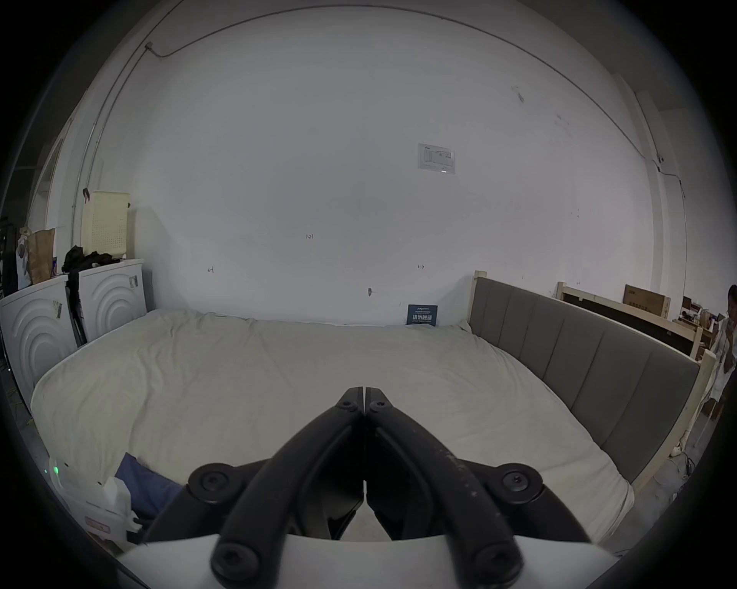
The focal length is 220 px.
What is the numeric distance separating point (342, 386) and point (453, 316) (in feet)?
2.892

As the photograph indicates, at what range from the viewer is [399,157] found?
3.416 feet

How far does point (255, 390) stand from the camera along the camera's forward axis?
535 mm

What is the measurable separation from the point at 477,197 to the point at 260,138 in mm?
1335

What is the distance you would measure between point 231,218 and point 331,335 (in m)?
0.890

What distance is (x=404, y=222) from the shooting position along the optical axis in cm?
112.4

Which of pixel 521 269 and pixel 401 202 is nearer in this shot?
pixel 401 202

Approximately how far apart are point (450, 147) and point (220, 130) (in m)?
1.447

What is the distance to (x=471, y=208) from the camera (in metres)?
1.122

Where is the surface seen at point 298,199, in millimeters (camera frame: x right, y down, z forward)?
(-376, -515, 1063)

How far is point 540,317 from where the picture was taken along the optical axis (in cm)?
60.6

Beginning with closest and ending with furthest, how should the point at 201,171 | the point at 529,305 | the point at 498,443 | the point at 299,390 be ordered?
the point at 498,443
the point at 299,390
the point at 529,305
the point at 201,171

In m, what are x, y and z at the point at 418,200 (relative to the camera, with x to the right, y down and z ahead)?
(0.272, -0.519, 1.101)

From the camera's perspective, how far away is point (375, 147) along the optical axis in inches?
40.20

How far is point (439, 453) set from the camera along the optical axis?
5.5 cm

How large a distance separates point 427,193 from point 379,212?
0.297 metres

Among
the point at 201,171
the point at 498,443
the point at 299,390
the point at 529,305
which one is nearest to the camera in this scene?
the point at 498,443

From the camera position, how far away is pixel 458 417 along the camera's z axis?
47.9 centimetres

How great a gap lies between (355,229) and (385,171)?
1.191 ft

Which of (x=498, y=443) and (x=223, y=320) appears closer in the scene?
(x=498, y=443)

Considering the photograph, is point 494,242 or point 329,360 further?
point 494,242

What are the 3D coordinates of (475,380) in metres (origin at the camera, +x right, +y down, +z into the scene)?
(0.355, 0.285, 0.638)

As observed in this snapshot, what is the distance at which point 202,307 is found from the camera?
3.765 feet
